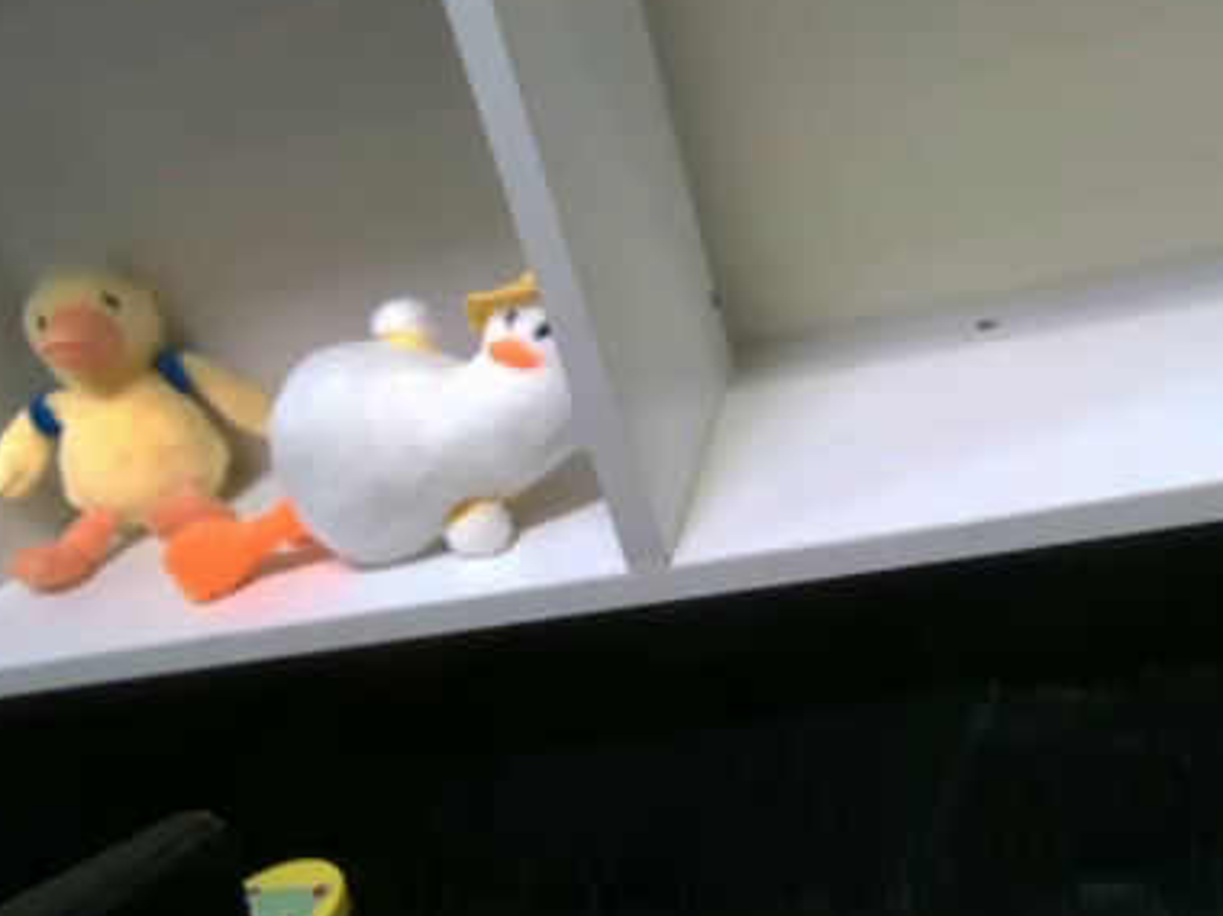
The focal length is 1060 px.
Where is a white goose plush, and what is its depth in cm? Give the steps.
Pixel: (417, 433)
Opposite edges: (341, 348), (383, 563)
Apparent size = √((383 − 341)² + (563 − 348)²) = 219 px
Real size ≈ 7.4 cm
Depth = focal length × real size / apparent size = 1060 × 7.4 / 219 = 35.8 cm
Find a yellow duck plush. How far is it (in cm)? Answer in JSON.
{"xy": [117, 417], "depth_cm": 43.7}
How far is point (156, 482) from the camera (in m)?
0.441
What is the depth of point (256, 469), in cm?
48.2
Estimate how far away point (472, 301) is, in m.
0.357
